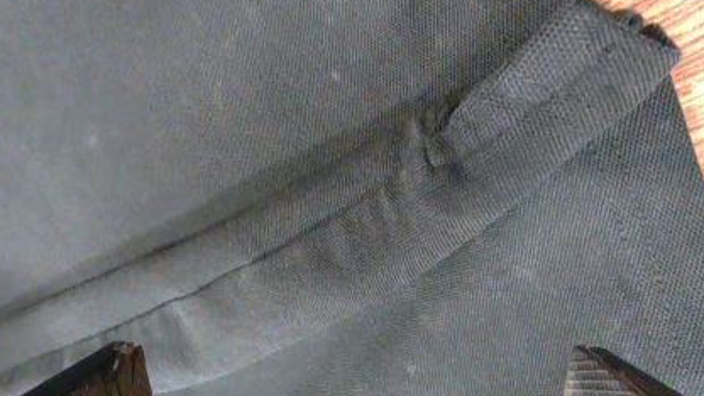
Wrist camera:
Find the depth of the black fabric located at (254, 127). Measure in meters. 0.166 m
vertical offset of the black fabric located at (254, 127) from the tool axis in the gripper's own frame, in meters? 0.013 m up
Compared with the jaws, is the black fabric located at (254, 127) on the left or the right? Left
